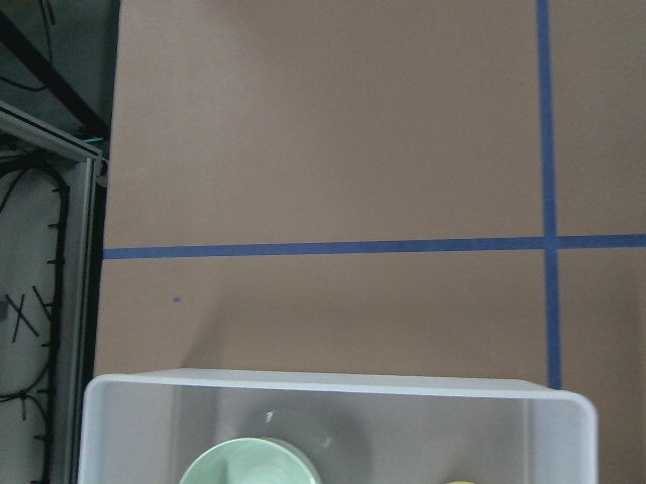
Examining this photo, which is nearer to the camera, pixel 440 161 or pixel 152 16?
pixel 440 161

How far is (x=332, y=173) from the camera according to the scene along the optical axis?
413 millimetres

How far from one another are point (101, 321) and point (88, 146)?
0.985 metres

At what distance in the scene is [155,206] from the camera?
1.446 ft

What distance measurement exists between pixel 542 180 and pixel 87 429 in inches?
15.09

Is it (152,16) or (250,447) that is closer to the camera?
(250,447)

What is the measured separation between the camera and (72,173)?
49.93 inches

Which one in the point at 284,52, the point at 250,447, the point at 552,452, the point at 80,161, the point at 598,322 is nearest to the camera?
the point at 552,452

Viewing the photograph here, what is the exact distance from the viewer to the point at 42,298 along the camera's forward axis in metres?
1.234

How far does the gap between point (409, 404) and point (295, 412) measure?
0.095 m

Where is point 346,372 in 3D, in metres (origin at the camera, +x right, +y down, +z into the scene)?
(0.019, 0.107, 0.392)

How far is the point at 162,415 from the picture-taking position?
40.8cm

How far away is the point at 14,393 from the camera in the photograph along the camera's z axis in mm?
1210

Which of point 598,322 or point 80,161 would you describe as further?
point 80,161

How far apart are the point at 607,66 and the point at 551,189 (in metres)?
0.111

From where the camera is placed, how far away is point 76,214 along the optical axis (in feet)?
4.092

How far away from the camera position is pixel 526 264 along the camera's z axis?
1.226 feet

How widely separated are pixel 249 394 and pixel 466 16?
37.6cm

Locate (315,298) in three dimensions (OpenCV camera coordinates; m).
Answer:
(-0.007, 0.047, 0.403)

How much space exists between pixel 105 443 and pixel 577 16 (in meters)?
0.495

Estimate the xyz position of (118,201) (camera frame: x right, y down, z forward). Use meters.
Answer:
(-0.196, -0.042, 0.448)

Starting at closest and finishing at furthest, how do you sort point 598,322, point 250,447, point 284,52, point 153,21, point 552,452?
point 552,452, point 598,322, point 250,447, point 284,52, point 153,21

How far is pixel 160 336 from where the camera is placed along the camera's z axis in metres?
0.425
